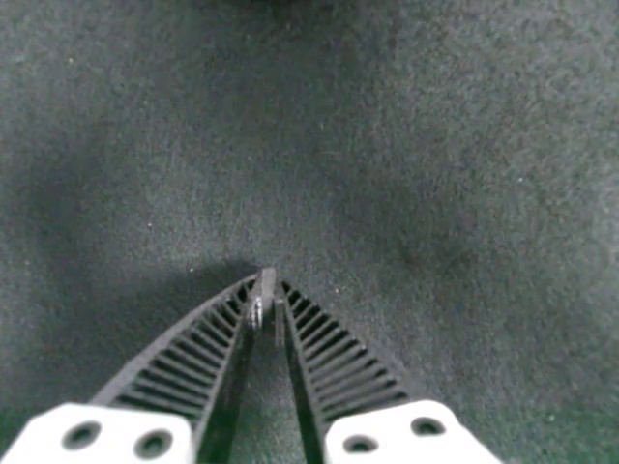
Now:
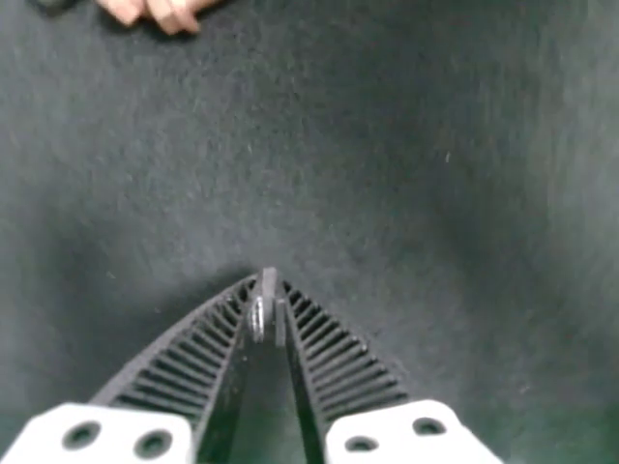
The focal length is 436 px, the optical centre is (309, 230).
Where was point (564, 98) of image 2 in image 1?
out of view
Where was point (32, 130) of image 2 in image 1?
[88, 48]
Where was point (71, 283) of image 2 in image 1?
[98, 216]
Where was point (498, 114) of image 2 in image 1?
[579, 145]
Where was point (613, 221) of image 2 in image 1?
out of view
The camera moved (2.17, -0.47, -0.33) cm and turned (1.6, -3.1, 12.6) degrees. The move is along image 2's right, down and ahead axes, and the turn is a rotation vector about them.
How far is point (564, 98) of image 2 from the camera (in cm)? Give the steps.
In image 1: out of view, so can't triangulate
Depth: about 11.5 cm
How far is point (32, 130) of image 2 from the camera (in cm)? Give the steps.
In image 1: (88, 48)
Lens distortion: small
Corrected for the turn = (88, 48) rotated by (-1.6, 3.1, -12.6) degrees = (87, 115)
Disparity in x = 87 - 32 = 55 px
Pixels from centre = 87 - 309 = -222 px
Depth = (focal length * move right - pixels from centre * move ahead) / disparity = (436 * 2.17 - (-222) * (-0.33)) / 55 = (946.12 - 73.26) / 55 = 872.86 / 55 = 15.9 cm
